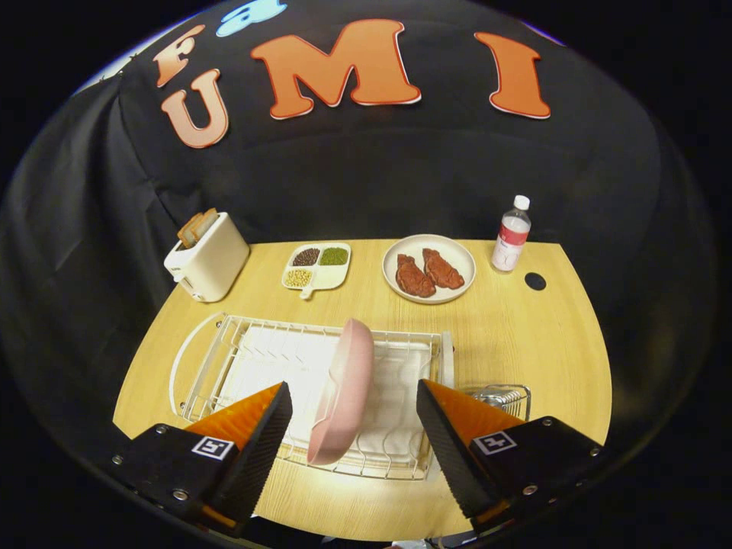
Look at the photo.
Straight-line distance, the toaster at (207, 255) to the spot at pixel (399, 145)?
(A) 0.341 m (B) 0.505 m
B
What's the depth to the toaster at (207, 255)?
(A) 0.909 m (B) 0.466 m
B
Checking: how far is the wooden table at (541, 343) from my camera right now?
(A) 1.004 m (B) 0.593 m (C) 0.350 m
C
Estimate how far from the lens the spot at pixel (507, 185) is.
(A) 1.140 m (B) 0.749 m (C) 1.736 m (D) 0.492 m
D
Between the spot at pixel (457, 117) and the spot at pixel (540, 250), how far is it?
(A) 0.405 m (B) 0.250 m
A
